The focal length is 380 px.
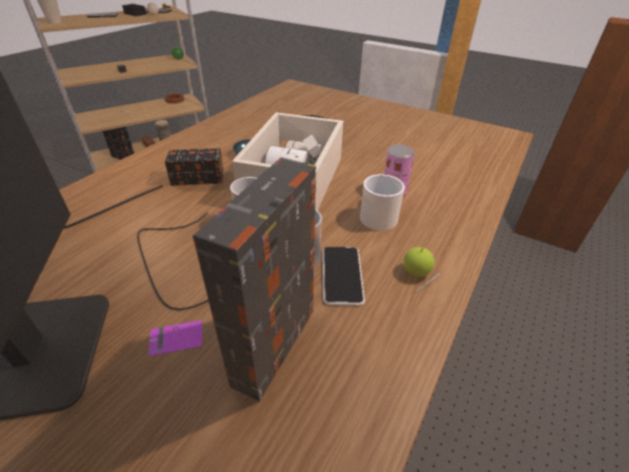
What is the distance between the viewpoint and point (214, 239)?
15.31 inches

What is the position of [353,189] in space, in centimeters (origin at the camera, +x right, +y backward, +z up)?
(10.4, -102.3, 12.5)

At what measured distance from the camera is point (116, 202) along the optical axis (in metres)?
0.961

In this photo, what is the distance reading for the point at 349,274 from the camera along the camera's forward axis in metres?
0.767

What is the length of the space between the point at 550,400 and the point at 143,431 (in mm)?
1233

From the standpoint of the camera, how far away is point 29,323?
2.011 ft

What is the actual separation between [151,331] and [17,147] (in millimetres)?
368

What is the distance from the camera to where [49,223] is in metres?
0.684

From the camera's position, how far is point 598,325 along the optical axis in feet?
4.756

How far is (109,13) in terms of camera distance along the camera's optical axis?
1.995 meters

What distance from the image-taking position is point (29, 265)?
61.2 centimetres

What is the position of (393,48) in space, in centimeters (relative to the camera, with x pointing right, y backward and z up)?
(43.6, -210.7, 103.2)

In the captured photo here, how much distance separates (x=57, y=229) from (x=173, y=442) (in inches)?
17.60

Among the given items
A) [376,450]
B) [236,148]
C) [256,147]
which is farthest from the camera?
[236,148]

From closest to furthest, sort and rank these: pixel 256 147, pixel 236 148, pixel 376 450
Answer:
1. pixel 376 450
2. pixel 256 147
3. pixel 236 148

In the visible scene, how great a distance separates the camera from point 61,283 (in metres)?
0.748

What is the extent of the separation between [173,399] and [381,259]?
473 mm

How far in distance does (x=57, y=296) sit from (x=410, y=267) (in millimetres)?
677

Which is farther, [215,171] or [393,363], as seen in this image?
[215,171]

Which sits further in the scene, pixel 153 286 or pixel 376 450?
pixel 153 286

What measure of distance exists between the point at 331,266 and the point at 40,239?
0.522 m

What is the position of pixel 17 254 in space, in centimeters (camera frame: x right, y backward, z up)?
(-45.3, -58.3, -2.8)

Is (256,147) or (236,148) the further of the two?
(236,148)
